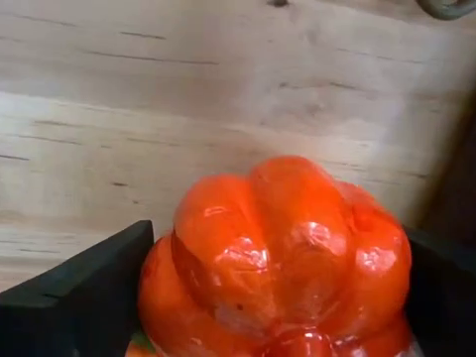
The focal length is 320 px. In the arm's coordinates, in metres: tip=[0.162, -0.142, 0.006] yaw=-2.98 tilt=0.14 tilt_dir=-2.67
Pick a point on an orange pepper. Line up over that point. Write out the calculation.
Orange pepper: pixel (280, 263)
Going straight down, the gripper lands at: (272, 233)
Gap right in the picture ≈ -0.007 m (as if seen from straight overhead; perspective puts the point's pixel right of the landing spot)
Gap up in the picture ≈ 0.012 m (as if seen from straight overhead; perspective puts the point's pixel below the landing spot)
Picture right, in the arm's axes = (cos(yaw), sin(yaw)) = (cos(-2.98), sin(-2.98)) = (-0.987, -0.161)
Picture up, in the arm's axes = (-sin(yaw), cos(yaw)) = (0.161, -0.987)
Move = gap right * picture right + gap up * picture up = -0.007 * (-0.987, -0.161) + 0.012 * (0.161, -0.987) = (0.009, -0.011) m
Target = tip + move = (0.162, -0.142) + (0.009, -0.011) = (0.171, -0.153) m
Length of the move = sqrt(0.009^2 + (-0.011)^2) = 0.014 m
Lined up to begin with (within 0.02 m)? 0.014 < 0.02, so yes
